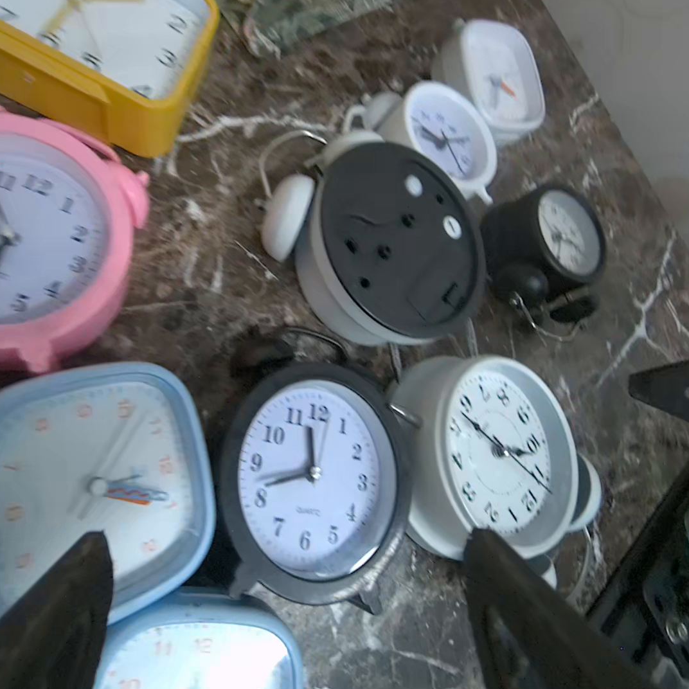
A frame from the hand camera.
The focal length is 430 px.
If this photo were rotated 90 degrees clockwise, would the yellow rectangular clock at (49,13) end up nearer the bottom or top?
Top

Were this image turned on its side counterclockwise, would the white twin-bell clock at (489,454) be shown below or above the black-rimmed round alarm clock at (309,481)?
Above

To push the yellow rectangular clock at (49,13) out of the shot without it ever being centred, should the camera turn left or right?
Right

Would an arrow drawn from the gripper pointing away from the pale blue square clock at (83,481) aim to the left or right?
Right

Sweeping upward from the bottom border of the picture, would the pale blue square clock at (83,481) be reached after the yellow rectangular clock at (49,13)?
No

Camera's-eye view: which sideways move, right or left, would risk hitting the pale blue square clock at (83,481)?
Left

